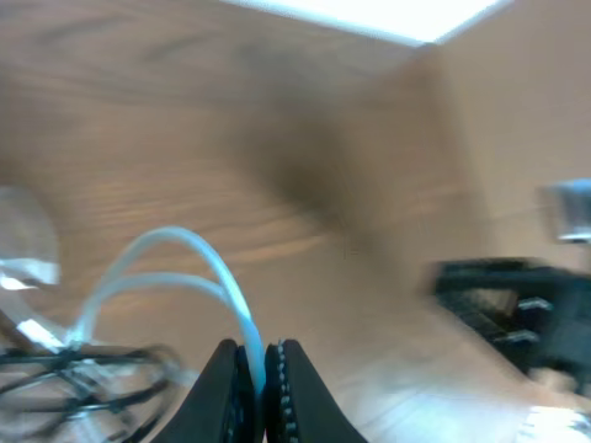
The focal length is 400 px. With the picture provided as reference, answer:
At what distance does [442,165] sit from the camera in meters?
0.83

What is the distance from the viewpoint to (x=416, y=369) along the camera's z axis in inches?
23.79

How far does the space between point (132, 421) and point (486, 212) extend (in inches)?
31.92

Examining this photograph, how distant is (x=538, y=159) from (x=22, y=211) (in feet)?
2.82

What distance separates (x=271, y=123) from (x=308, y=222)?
0.446ft

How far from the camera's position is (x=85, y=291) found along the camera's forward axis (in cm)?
31.8

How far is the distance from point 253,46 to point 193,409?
540 millimetres

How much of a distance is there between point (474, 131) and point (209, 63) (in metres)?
0.63

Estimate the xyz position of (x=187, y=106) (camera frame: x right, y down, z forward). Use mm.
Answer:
(-120, -128, 434)

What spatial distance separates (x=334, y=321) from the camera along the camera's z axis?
509mm

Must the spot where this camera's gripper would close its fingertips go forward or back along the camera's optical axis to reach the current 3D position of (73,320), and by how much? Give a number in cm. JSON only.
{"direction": "forward", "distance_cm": 21.2}

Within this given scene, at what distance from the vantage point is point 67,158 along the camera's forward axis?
33.3cm

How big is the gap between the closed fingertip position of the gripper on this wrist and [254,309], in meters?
0.34

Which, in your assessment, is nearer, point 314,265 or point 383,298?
point 314,265

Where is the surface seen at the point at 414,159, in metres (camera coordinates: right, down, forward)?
(0.217, -0.115, 0.756)

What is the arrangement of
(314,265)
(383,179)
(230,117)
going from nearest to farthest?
1. (230,117)
2. (314,265)
3. (383,179)

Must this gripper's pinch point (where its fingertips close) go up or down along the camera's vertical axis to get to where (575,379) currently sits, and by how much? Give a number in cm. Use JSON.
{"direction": "down", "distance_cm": 6.0}

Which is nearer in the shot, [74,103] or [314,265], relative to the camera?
[74,103]

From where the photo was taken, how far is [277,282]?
0.46 metres

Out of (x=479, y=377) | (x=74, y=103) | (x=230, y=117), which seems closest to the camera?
(x=74, y=103)

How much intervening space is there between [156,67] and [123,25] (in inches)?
2.05

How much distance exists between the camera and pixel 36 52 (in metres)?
0.34

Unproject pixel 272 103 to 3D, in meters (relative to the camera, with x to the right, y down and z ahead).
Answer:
(-0.031, -0.155, 0.528)

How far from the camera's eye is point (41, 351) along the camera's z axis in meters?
0.29

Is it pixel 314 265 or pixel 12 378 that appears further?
pixel 314 265

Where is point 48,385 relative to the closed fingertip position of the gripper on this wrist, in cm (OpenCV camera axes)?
(-17.7, 9.1, 19.0)

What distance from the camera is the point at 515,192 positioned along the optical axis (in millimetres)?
847
